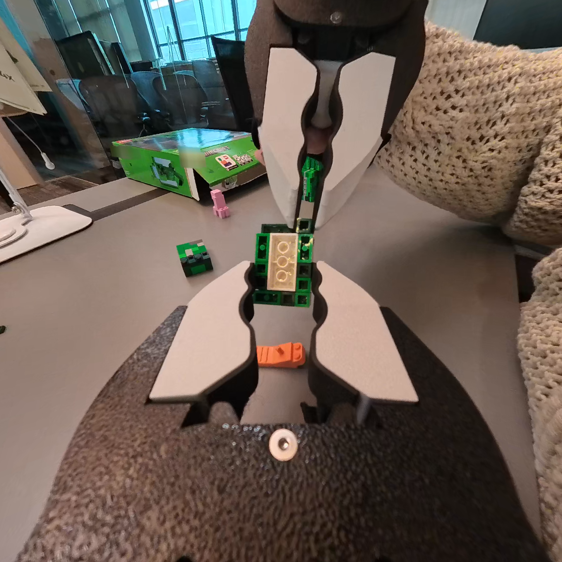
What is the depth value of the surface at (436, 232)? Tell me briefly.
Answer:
Along the camera's viewing axis, the surface at (436, 232) is 32.0 cm out.
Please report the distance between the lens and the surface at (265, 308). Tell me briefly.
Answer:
Relative to the camera, the surface at (265, 308) sits at a depth of 22.9 cm.
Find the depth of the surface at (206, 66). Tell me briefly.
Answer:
The distance from the camera to the surface at (206, 66) is 316.3 cm.
